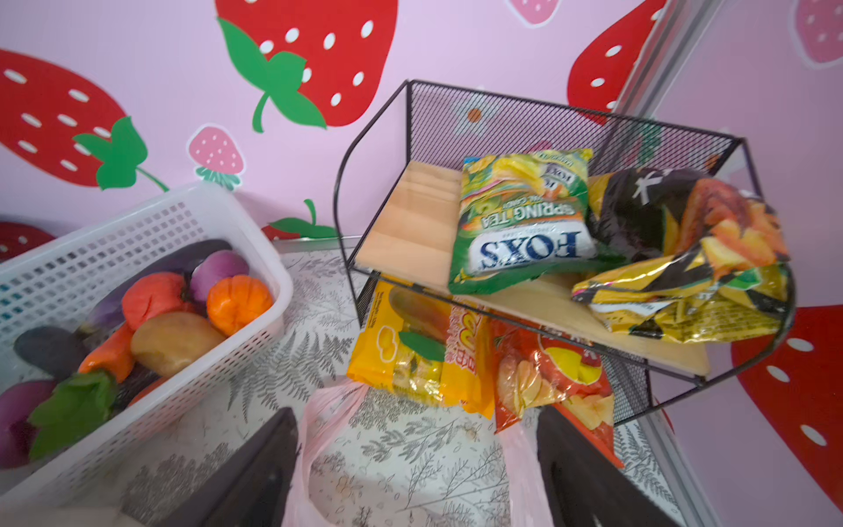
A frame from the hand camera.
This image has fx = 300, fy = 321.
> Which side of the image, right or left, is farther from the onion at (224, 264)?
right
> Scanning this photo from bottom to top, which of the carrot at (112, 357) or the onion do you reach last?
the onion
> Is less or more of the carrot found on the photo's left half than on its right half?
more
